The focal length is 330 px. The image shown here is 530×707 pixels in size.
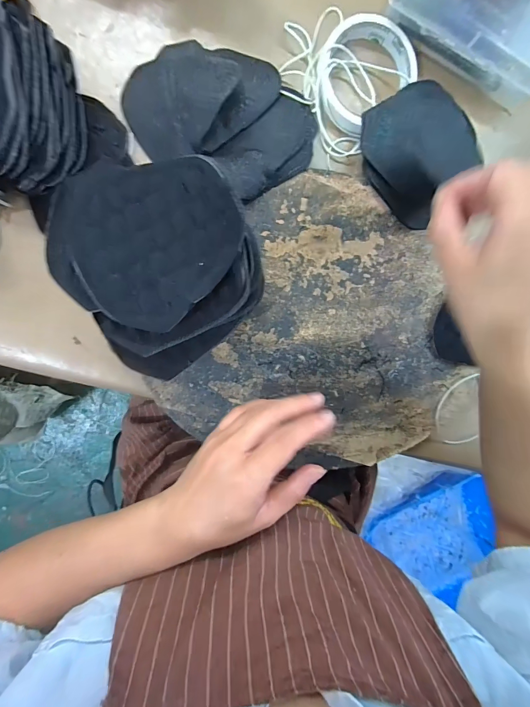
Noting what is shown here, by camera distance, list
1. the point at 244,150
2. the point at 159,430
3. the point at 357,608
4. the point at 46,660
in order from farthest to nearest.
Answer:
1. the point at 159,430
2. the point at 244,150
3. the point at 357,608
4. the point at 46,660

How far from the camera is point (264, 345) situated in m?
0.32

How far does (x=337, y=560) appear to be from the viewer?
0.26 metres

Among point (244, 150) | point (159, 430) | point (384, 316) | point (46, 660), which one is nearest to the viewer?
point (46, 660)

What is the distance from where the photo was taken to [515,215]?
7.36 inches

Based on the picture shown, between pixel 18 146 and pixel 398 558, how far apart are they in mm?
1381

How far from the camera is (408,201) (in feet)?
1.00

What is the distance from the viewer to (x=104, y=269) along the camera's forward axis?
0.20 m

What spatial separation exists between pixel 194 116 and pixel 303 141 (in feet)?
0.32

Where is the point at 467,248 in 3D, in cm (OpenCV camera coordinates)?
(13.1, -6.8, 21.1)

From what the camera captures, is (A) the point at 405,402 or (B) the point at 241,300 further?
(A) the point at 405,402

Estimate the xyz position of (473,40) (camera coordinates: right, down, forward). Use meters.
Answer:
(0.176, -0.265, 0.275)

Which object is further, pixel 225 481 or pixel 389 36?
pixel 389 36

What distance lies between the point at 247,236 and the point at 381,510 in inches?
37.52

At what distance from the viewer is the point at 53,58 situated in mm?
239

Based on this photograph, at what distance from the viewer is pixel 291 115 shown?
11.36 inches

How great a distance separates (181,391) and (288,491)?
0.14 metres

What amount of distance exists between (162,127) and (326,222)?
163 millimetres

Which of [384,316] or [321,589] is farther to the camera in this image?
[384,316]

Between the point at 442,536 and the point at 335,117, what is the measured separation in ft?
4.26

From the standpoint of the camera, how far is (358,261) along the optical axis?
0.32 m

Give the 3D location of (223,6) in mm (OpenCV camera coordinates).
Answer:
(-37, -308, 289)

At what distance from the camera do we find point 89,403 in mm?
979
